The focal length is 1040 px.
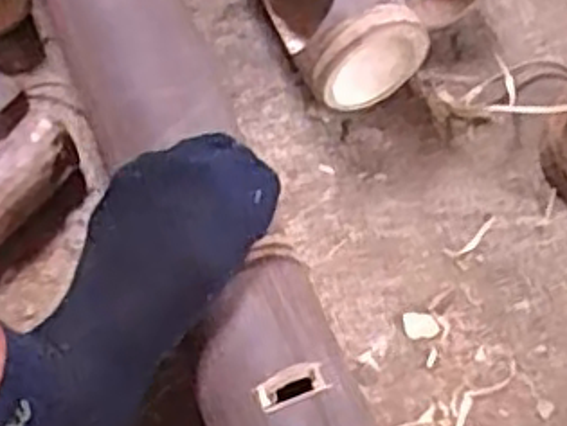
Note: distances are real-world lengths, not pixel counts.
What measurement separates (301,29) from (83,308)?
26.5cm

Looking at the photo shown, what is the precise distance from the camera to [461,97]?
29.49 inches

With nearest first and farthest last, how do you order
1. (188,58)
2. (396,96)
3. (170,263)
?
1. (170,263)
2. (188,58)
3. (396,96)

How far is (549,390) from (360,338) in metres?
0.123

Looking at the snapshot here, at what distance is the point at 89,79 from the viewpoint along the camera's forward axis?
0.661m

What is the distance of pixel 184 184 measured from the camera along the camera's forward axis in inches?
21.96

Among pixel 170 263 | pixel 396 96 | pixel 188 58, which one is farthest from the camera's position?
pixel 396 96

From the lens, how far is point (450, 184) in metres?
0.724

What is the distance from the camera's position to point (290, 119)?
740mm

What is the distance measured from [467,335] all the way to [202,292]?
0.685ft

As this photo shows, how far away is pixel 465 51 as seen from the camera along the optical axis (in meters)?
0.775

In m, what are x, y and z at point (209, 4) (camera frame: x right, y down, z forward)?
(-0.057, -0.161, 0.795)

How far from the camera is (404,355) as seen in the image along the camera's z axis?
669 millimetres

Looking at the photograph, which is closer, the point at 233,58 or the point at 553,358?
the point at 553,358

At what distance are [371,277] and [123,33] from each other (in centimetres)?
22.6

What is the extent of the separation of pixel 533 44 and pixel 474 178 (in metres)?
0.123

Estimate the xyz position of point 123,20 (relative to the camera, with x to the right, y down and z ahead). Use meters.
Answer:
(-0.101, -0.122, 0.653)

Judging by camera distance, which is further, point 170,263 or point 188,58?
point 188,58

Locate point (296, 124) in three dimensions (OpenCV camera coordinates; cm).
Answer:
(0.9, -6.3, 73.7)

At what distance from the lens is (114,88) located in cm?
65.4

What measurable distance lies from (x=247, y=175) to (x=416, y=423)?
0.651 feet

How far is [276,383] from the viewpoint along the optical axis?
549 millimetres
